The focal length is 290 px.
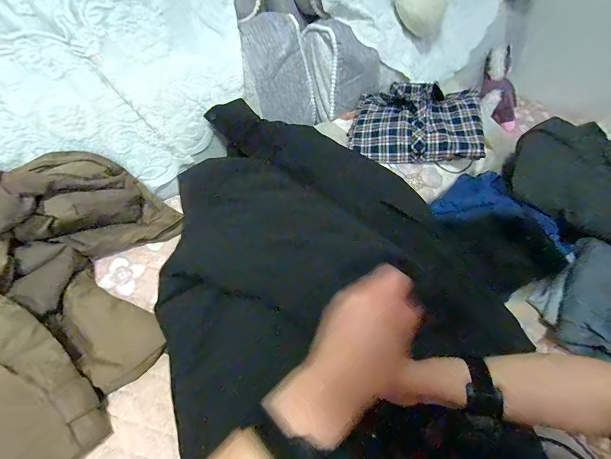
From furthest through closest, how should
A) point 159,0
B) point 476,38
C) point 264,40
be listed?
point 476,38, point 264,40, point 159,0

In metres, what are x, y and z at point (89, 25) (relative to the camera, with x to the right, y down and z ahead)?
(-0.391, -0.367, 0.516)

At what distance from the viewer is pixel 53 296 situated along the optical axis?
1.552ft

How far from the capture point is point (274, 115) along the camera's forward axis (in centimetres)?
74.0

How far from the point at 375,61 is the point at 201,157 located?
1.755 feet

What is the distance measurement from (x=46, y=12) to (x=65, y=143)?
8.49 inches

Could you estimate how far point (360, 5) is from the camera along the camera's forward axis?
2.354 ft

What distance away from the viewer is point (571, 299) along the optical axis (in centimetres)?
48.5

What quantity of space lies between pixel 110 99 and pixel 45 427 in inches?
21.60

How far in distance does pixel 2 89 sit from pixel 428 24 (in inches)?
39.38

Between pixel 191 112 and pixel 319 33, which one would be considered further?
pixel 319 33

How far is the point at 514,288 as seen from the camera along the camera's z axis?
532 mm

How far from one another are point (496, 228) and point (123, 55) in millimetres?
806

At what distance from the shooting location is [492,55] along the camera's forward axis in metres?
0.964

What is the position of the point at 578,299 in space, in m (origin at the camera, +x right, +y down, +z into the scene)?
(0.457, 0.117, 0.481)

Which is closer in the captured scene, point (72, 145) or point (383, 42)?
point (72, 145)

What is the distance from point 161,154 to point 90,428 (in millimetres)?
517

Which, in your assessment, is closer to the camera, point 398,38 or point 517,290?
point 517,290

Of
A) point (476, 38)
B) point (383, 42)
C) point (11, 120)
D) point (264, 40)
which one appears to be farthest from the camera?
point (476, 38)

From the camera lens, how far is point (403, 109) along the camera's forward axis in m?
0.684

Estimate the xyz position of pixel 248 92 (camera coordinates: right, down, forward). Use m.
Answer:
(-0.136, -0.327, 0.685)

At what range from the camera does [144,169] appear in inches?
25.46

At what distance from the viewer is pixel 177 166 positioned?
2.210ft
